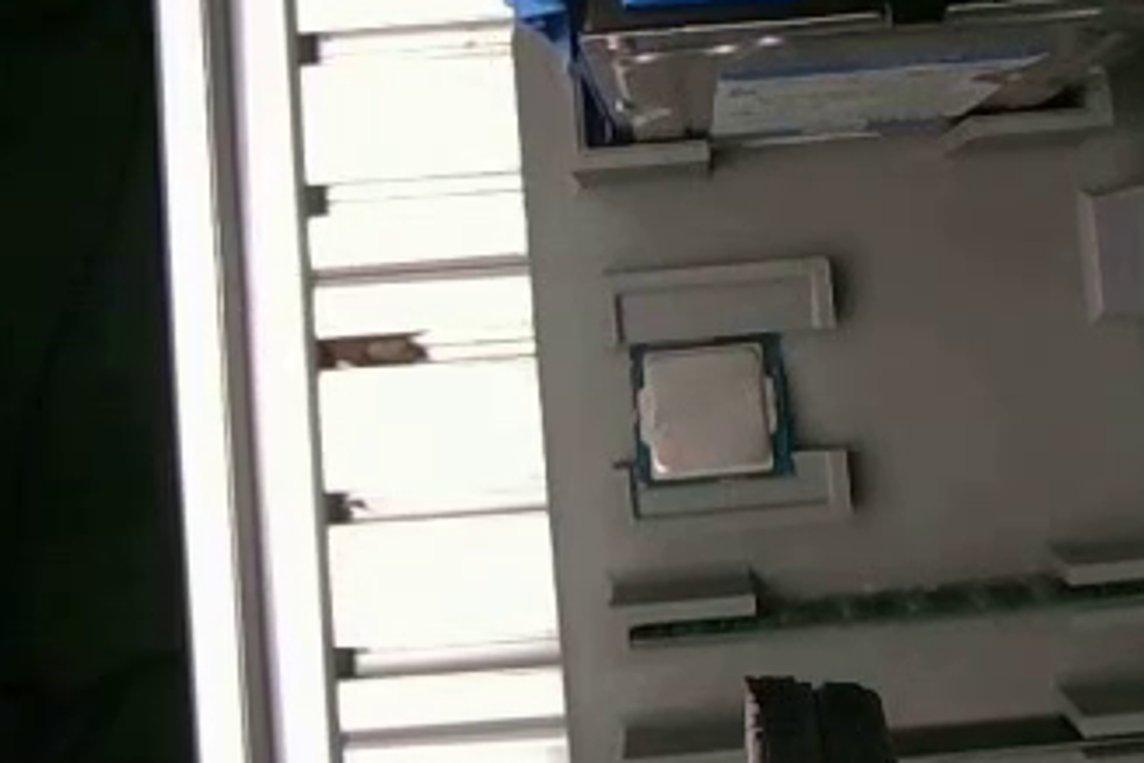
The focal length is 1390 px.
Prompt: Is the width of the small square silver processor chip above 0.53in?
Response: yes

Prompt: What's the depth of the small square silver processor chip in this frame in inches?
Response: 13.5

